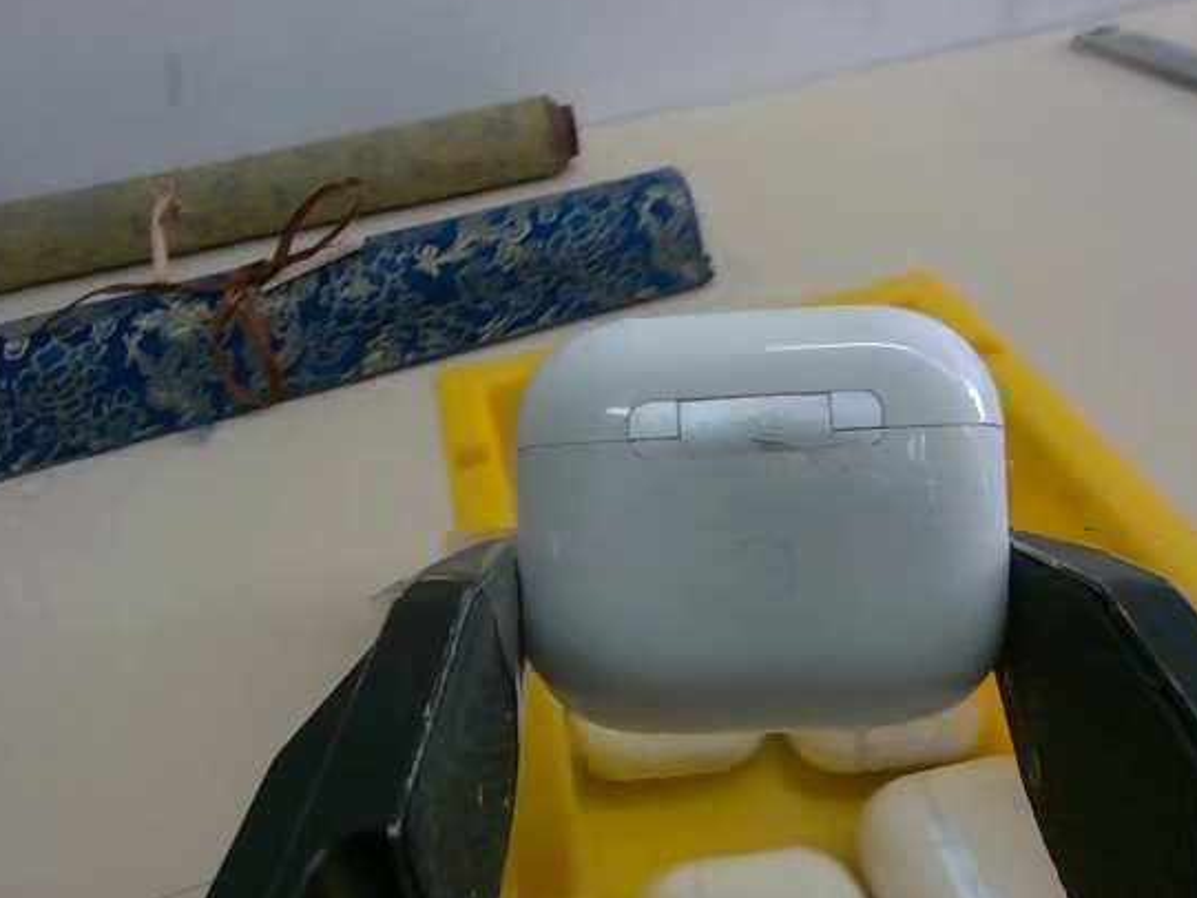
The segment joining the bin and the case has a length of 0.100 m.
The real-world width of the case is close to 0.051 m.
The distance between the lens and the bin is 0.157 m.
